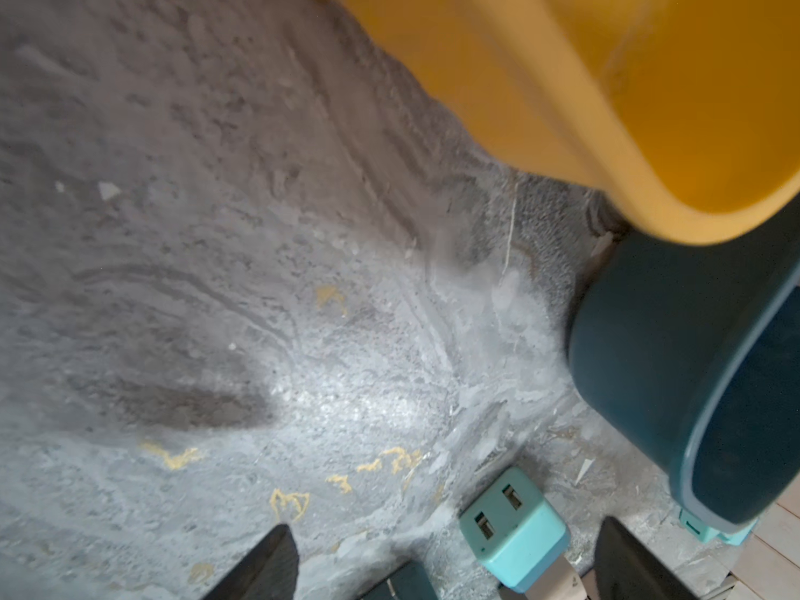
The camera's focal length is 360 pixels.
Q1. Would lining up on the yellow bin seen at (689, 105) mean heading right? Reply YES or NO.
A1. YES

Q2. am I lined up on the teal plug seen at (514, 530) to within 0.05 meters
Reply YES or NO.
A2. NO

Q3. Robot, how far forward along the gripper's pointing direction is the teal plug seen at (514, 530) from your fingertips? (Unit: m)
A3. 0.043 meters

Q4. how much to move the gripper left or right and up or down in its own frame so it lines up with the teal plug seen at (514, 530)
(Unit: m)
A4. right by 0.030 meters, then down by 0.059 meters

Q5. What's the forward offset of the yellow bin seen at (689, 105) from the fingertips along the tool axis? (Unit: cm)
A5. 5.5 centimeters

